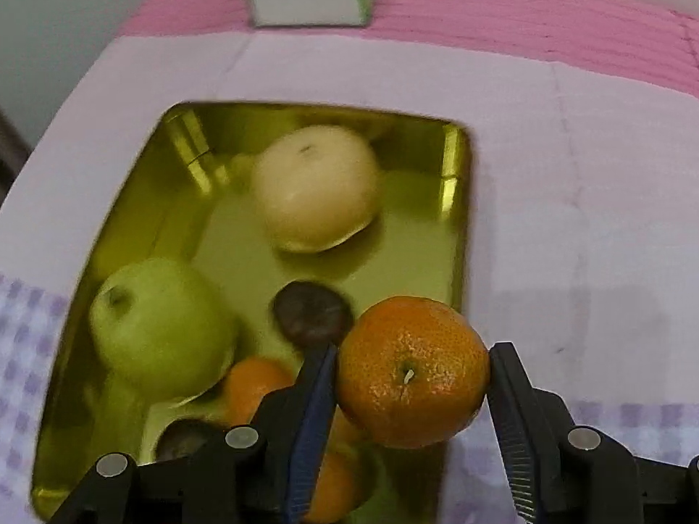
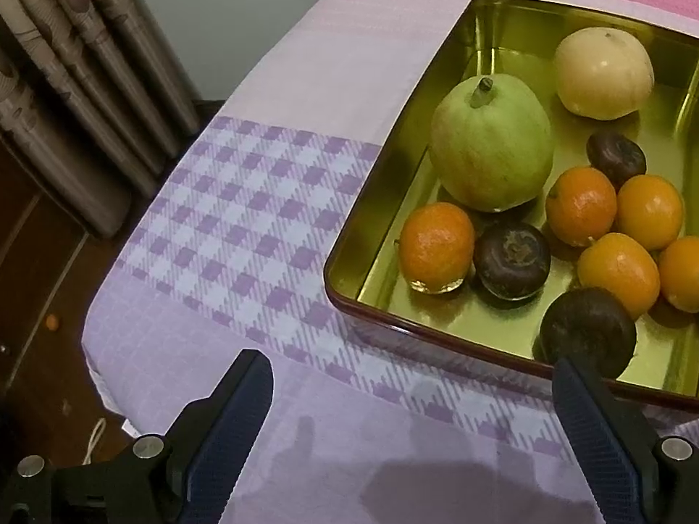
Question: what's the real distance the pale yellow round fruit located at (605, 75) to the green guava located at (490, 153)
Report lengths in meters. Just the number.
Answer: 0.104

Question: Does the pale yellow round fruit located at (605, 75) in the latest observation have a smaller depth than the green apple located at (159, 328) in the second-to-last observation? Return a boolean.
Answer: False

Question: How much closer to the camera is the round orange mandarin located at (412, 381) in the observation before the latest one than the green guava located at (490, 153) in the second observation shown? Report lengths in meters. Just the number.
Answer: 0.092

